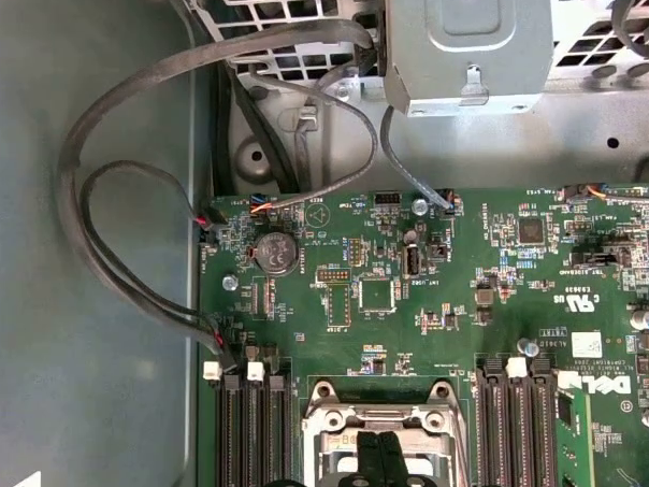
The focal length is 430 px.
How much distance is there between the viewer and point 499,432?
192 millimetres

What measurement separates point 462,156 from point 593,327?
0.104 m

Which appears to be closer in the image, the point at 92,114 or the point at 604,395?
the point at 92,114

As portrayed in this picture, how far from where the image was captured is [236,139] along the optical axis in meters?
0.240

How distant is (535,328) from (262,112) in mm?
181

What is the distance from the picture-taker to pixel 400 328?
20.4 centimetres

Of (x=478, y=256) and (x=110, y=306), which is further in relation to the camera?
(x=478, y=256)

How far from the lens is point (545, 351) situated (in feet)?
0.645

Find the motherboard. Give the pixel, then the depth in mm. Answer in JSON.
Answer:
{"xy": [305, 323], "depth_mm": 209}

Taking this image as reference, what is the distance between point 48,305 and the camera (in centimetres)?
11.7

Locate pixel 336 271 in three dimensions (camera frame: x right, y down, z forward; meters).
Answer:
(0.006, 0.014, 0.210)

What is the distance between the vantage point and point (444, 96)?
130 mm

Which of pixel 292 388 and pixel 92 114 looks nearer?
pixel 92 114

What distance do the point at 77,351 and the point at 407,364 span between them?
0.454 ft

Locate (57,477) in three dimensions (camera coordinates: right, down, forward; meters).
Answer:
(-0.075, 0.066, 0.118)

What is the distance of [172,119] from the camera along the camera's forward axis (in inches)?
7.73

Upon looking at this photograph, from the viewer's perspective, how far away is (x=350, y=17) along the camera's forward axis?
0.171m

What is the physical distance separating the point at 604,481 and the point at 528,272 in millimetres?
99
